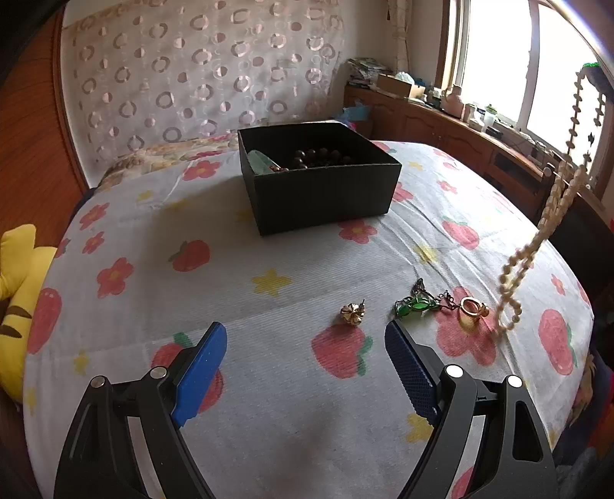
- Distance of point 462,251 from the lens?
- 0.192 metres
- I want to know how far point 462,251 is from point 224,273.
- 0.212 metres
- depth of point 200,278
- 0.160 metres
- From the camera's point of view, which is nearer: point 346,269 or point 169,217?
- point 346,269
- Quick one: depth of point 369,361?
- 0.125 metres
